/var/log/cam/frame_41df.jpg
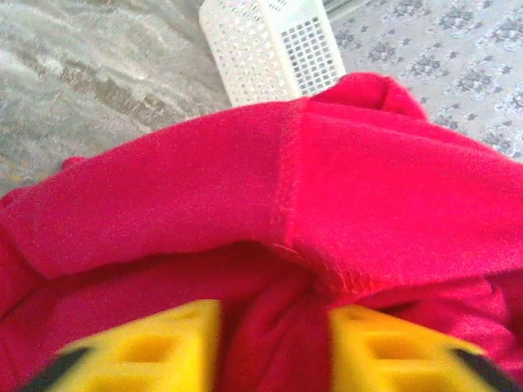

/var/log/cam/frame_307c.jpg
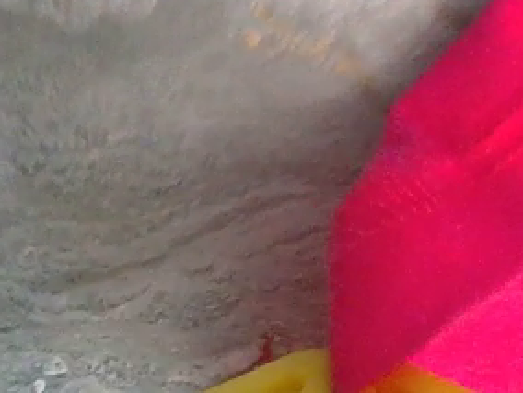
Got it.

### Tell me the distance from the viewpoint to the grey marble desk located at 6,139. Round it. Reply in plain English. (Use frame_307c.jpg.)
The depth is 10 cm.

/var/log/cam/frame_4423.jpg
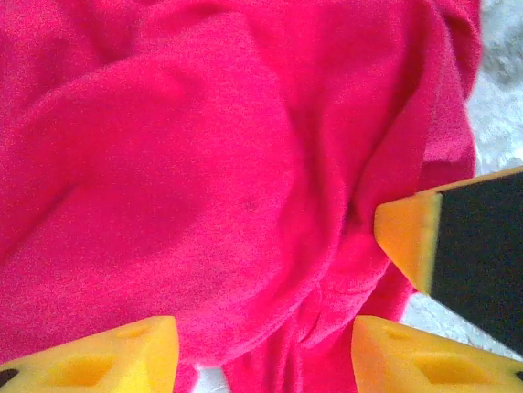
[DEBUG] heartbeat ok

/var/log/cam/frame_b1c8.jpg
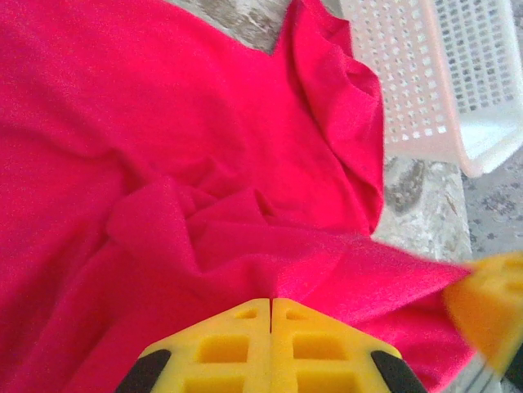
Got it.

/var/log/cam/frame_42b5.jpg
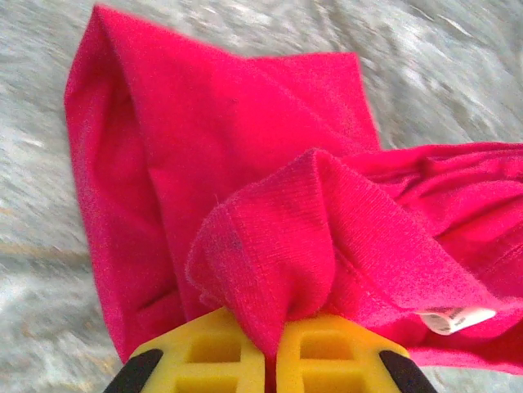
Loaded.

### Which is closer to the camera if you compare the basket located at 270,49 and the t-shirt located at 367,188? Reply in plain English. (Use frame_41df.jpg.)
The t-shirt is nearer the lens.

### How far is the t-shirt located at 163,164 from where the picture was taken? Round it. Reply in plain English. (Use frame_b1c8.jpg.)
Roughly 21 cm from the viewpoint.

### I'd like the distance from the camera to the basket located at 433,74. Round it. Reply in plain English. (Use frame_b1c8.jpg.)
Its depth is about 28 cm.

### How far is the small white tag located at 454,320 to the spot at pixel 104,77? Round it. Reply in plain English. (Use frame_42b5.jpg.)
That's roughly 17 cm.

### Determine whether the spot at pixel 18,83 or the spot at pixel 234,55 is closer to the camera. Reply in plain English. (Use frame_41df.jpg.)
The closer one is the spot at pixel 18,83.

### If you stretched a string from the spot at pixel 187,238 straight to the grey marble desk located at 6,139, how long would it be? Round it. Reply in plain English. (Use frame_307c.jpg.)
Straight line: 3 cm.

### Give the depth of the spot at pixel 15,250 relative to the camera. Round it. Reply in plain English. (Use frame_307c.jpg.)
I'd estimate 11 cm.

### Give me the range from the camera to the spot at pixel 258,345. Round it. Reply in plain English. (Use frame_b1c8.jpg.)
7 cm, roughly.

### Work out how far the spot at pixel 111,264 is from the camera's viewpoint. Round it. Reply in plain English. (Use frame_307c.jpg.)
11 cm, roughly.

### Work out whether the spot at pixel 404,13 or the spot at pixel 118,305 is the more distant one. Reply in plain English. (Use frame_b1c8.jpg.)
My answer is the spot at pixel 404,13.

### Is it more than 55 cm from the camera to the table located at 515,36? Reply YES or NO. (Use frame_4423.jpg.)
NO

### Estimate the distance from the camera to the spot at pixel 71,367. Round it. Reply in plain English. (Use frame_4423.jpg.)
Roughly 7 cm from the viewpoint.

